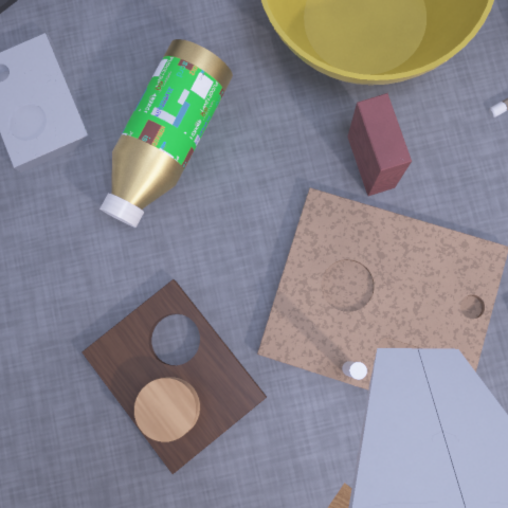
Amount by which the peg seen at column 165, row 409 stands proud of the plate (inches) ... 0.8
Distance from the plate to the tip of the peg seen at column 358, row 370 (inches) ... 2.4
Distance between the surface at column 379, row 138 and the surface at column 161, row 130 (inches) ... 6.1
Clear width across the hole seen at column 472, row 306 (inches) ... 0.7
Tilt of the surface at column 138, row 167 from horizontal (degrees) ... 28
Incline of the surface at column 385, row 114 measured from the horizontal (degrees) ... 0
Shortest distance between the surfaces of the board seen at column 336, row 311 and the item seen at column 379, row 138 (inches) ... 0.4
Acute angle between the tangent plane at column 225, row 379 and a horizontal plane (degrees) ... 0
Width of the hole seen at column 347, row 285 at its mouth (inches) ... 1.6
